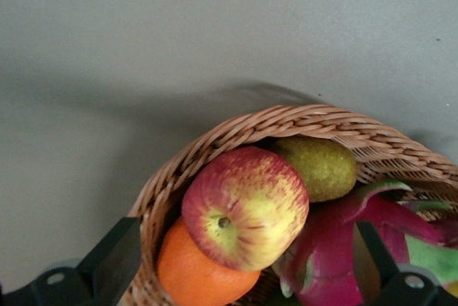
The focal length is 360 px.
To tap the yellow-green fruit seen at (326, 165) on the edge nearest to the gripper, which edge should the gripper aim for, left or right as seen by the camera?
A: left
B: right
=> A
Suppose the yellow-green fruit seen at (326, 165) is pushed on its right side, camera view. Does it slide toward the apple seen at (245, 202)?
A: yes
B: no
=> A
With sorted(objs, key=lambda o: o.x), would the oval basket seen at (383, 152) appear after or before a detection at the image's centre column?
A: before
B: after
=> B
